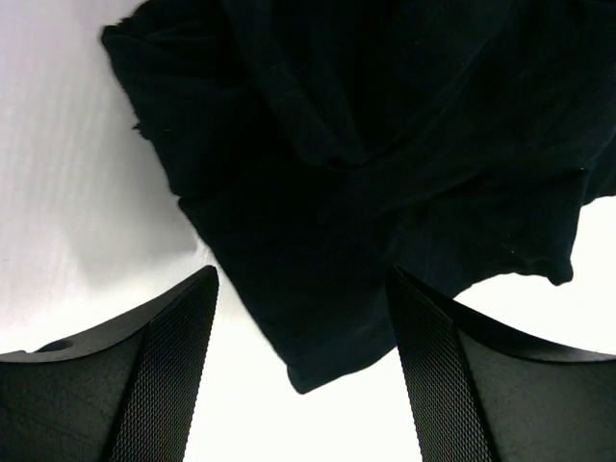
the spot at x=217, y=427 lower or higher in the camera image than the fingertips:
Lower.
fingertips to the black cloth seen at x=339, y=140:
7.4 centimeters.
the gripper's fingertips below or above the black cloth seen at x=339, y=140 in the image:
Below.
